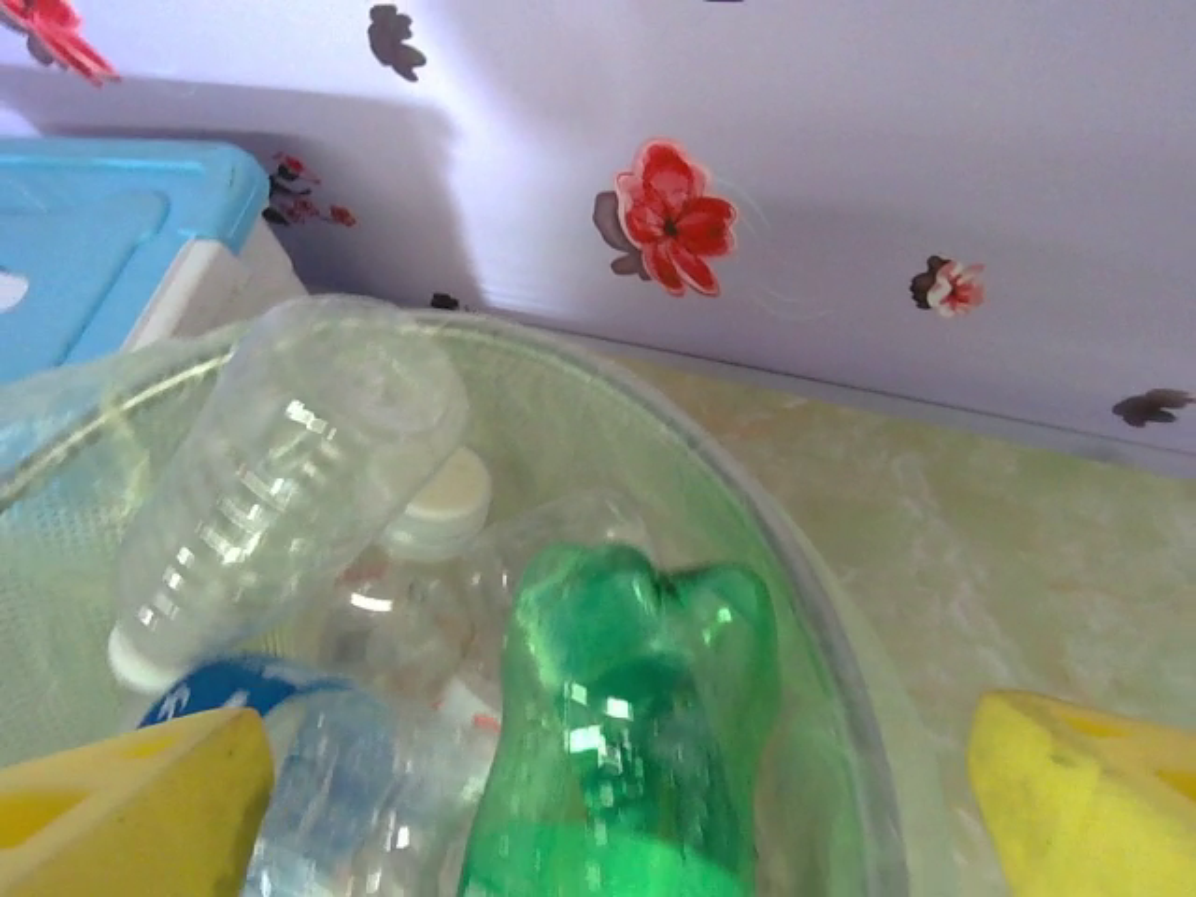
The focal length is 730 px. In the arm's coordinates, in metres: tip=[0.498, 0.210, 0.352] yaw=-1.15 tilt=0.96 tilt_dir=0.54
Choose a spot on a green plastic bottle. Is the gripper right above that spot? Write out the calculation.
Green plastic bottle: pixel (641, 683)
Going straight down, the gripper lands at: (665, 773)
Gap right in the image ≈ -0.002 m
Gap up in the image ≈ 0.016 m
Image right, in the arm's axes = (cos(yaw), sin(yaw)) = (cos(-1.15), sin(-1.15)) = (0.408, -0.913)
Image up, in the arm's axes = (-sin(yaw), cos(yaw)) = (0.913, 0.408)
Move = gap right × image right + gap up × image up = -0.002 × (0.408, -0.913) + 0.016 × (0.913, 0.408) = (0.014, 0.008) m
New position = tip + move = (0.498, 0.210) + (0.014, 0.008) = (0.512, 0.218) m
Distance to move = √(0.014² + 0.008²) = 0.016 m
Lined up (within 0.02 m)? 0.016 < 0.02, so yes
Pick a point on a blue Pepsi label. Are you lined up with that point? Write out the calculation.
Blue Pepsi label: pixel (247, 681)
Going straight down, the gripper lands at: (665, 773)
Gap right in the image ≈ -0.123 m
Gap up in the image ≈ 0.033 m
Image right, in the arm's axes = (cos(yaw), sin(yaw)) = (cos(-1.15), sin(-1.15)) = (0.408, -0.913)
Image up, in the arm's axes = (-sin(yaw), cos(yaw)) = (0.913, 0.408)
Move = gap right × image right + gap up × image up = -0.123 × (0.408, -0.913) + 0.033 × (0.913, 0.408) = (-0.020, 0.126) m
New position = tip + move = (0.498, 0.210) + (-0.020, 0.126) = (0.478, 0.336) m
Distance to move = √((-0.020)² + 0.126²) = 0.128 m
Lined up (within 0.02 m)? 0.128 ≥ 0.02, so no
